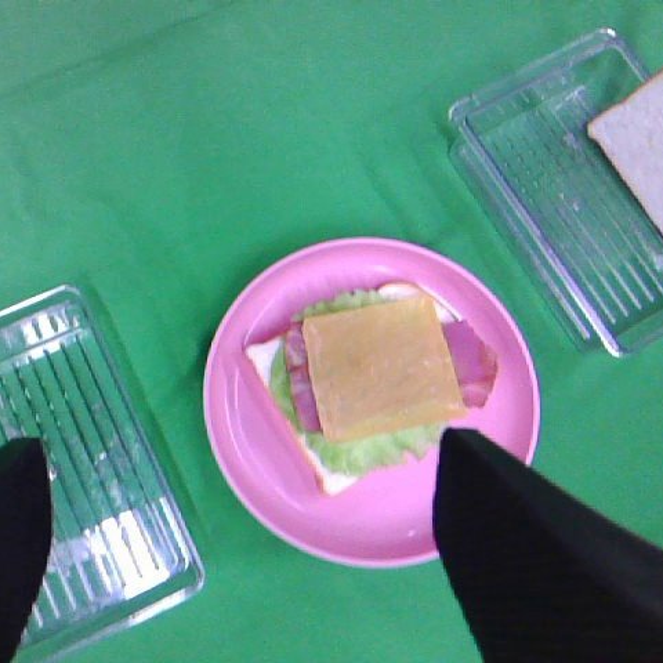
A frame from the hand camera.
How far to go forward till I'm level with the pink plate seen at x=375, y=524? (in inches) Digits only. 9.9
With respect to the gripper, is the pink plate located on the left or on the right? right
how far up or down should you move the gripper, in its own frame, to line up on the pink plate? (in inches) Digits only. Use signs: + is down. +8.3
